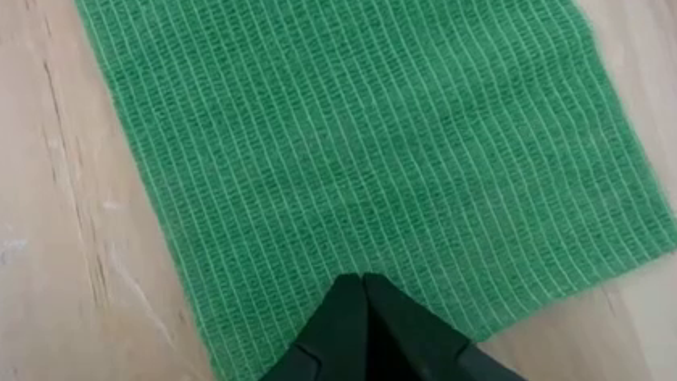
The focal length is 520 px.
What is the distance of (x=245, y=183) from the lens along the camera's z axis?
0.368ft

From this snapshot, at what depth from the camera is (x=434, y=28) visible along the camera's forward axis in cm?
11.6

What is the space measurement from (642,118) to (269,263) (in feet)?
0.28

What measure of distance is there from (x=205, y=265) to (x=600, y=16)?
0.10 m

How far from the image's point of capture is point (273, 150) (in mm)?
113

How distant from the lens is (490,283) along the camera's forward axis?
0.11 metres

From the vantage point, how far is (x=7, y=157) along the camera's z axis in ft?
0.37

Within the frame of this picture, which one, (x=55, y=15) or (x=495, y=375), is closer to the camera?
(x=495, y=375)

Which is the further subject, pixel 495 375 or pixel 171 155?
pixel 171 155

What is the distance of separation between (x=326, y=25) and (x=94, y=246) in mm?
69

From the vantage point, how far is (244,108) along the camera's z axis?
11.3 centimetres

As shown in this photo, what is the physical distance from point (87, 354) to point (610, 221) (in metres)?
0.12

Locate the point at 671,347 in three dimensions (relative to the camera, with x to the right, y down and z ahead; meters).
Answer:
(0.069, 0.033, 0.111)

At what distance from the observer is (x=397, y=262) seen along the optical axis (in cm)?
11.1

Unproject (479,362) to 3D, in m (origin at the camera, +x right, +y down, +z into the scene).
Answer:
(0.018, 0.023, 0.069)

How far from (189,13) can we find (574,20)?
8.3cm

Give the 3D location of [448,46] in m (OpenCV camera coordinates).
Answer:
(0.023, -0.031, 0.116)

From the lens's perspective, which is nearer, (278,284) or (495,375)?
(495,375)

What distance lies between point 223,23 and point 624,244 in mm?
98

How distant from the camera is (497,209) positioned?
113mm

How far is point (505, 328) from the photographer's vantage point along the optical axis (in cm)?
11.1
